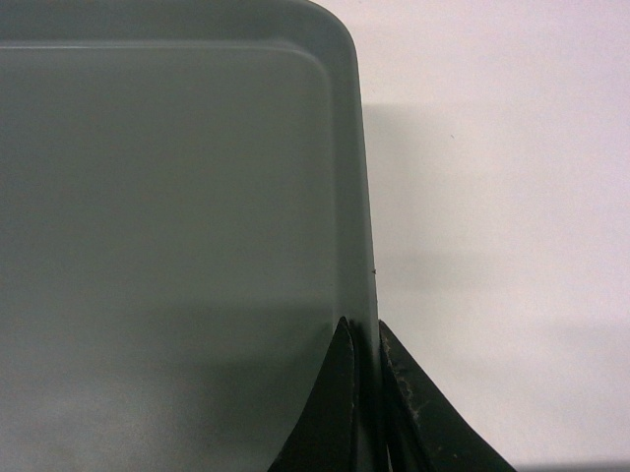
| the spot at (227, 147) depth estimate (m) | 0.136 |
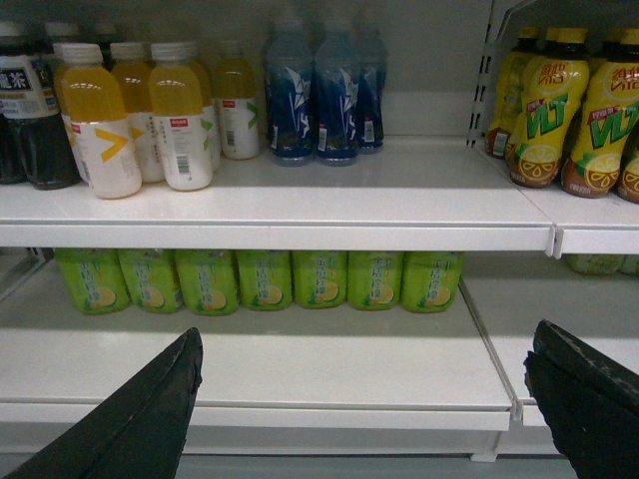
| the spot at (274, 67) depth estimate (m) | 0.609 |
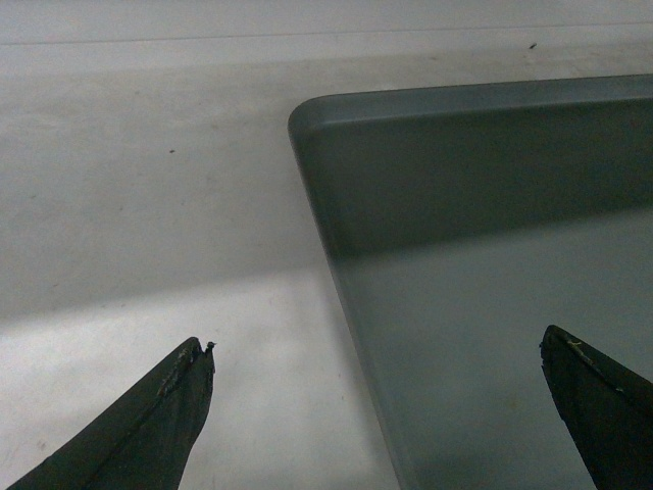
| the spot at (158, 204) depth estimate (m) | 0.226 |
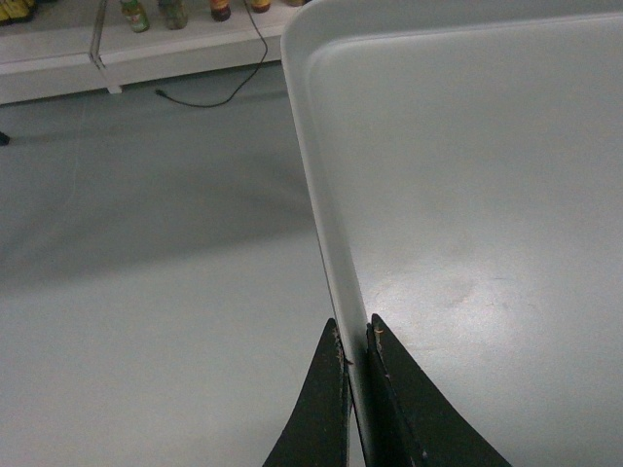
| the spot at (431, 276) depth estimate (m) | 0.109 |
